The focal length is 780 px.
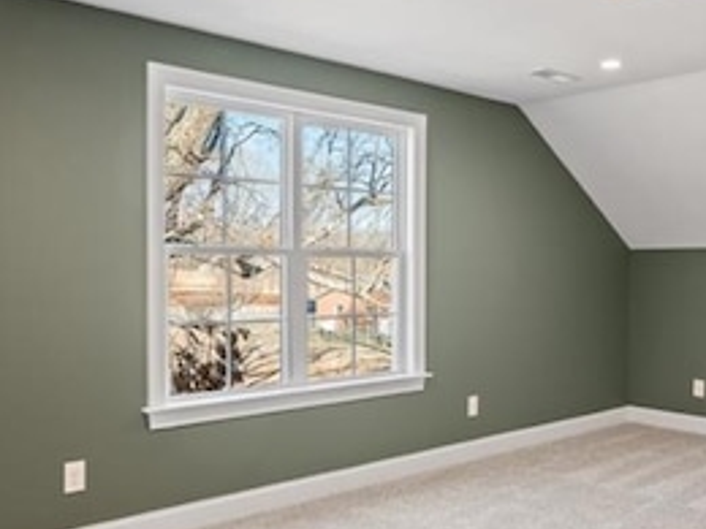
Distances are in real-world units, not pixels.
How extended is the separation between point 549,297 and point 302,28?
9.11ft

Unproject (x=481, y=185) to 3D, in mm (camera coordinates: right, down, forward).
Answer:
(882, -521, 5163)

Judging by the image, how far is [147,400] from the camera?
3.74 metres

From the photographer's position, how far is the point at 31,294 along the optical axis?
11.3ft

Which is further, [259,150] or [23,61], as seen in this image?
[259,150]

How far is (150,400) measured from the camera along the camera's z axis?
3.74m

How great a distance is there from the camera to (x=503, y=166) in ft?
17.3

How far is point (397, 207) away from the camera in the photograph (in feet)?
15.9

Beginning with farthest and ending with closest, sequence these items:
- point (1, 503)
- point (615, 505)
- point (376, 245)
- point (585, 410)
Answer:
1. point (585, 410)
2. point (376, 245)
3. point (615, 505)
4. point (1, 503)

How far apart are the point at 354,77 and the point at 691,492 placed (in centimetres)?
302

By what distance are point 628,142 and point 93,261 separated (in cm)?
348

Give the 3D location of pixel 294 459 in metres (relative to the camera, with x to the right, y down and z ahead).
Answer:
(-0.29, 1.04, 4.21)

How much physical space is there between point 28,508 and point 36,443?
0.88 ft

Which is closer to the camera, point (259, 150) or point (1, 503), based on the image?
point (1, 503)

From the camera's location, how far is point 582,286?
5809 mm

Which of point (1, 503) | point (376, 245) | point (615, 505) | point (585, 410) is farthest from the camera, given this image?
point (585, 410)

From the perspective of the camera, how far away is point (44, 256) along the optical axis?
11.5 feet

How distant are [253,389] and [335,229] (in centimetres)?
103

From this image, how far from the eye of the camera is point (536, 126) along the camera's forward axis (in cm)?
547

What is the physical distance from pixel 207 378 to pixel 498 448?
7.06ft

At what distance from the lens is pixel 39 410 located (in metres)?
3.46

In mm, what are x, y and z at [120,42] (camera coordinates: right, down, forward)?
(-1018, -1000, 3716)
